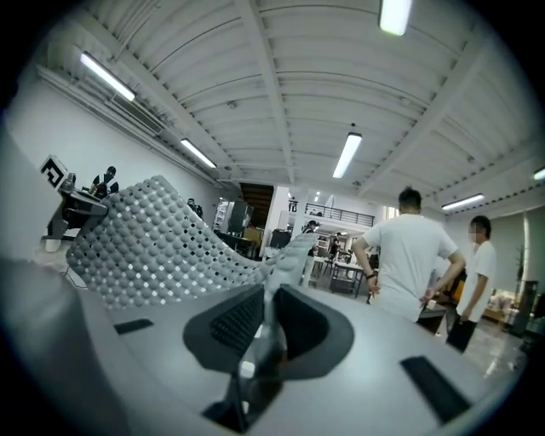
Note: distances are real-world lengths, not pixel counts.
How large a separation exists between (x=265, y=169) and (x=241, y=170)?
30.60 inches

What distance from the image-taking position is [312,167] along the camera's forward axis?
9.201ft

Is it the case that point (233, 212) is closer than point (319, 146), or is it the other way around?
point (319, 146)

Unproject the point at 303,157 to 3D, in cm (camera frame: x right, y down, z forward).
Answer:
(61.9, -131.6, 250.8)

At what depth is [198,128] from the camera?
75.08 inches

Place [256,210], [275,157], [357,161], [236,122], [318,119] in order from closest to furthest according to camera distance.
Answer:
[318,119] → [236,122] → [357,161] → [275,157] → [256,210]

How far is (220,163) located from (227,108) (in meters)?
1.776

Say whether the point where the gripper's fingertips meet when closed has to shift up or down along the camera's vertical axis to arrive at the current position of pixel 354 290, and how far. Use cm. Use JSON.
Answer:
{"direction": "down", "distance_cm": 185.9}

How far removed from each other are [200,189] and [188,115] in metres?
2.773

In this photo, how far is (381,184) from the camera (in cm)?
252.3

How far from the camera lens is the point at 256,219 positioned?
4835mm

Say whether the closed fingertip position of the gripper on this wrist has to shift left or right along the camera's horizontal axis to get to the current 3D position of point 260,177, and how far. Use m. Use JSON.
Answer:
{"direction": "left", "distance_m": 0.402}

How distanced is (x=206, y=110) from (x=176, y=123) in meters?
0.858

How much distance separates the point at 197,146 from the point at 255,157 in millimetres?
1492

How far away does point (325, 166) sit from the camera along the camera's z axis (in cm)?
261.8

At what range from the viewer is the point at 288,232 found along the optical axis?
140.89 inches

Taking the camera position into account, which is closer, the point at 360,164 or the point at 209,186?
the point at 360,164

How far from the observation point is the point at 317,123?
1.562 metres

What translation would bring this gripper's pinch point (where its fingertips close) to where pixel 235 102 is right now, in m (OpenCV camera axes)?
(-0.546, -1.736, 1.321)

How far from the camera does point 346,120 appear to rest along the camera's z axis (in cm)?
135.5

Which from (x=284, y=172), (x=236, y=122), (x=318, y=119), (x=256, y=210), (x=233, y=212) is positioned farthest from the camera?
(x=256, y=210)

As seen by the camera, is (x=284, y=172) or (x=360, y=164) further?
(x=284, y=172)

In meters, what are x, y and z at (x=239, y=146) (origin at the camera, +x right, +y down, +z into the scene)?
(-0.752, -1.619, 2.548)

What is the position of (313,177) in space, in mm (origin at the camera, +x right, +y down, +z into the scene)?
(1059, -1128, 3259)

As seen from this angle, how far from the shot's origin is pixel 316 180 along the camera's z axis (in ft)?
11.000

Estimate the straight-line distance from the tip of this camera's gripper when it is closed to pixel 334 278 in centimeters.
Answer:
367.0

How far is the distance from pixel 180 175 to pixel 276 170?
2829 millimetres
